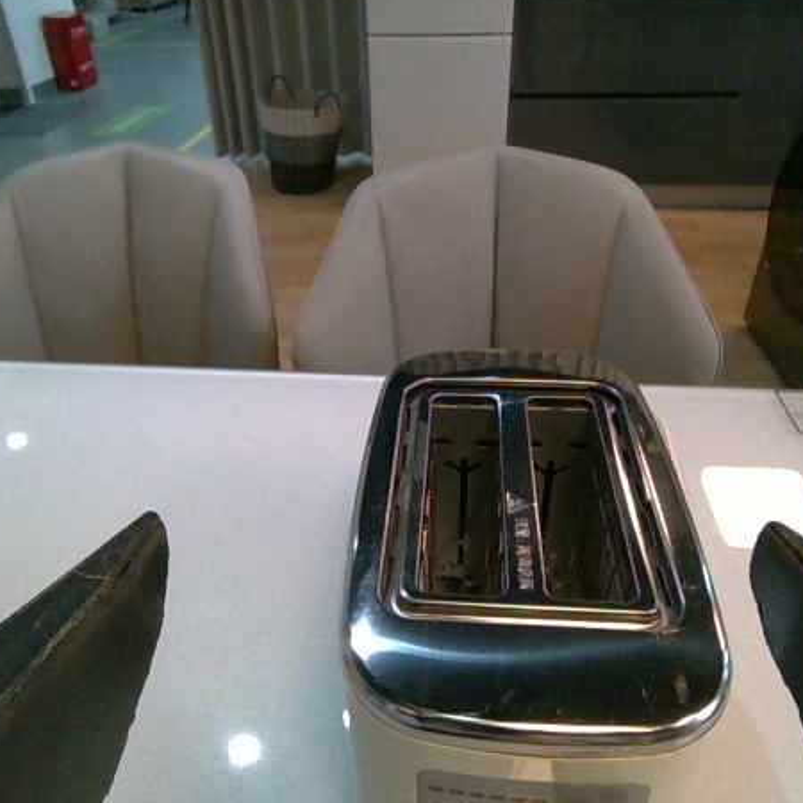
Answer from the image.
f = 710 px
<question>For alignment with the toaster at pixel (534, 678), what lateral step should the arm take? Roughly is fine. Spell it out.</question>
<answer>Forty millimetres to the right</answer>
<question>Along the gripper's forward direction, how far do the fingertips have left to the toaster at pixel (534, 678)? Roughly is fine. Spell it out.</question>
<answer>Ninety-one millimetres</answer>
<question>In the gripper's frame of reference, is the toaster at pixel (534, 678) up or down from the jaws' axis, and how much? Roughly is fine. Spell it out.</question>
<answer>One hundred fifty millimetres down</answer>
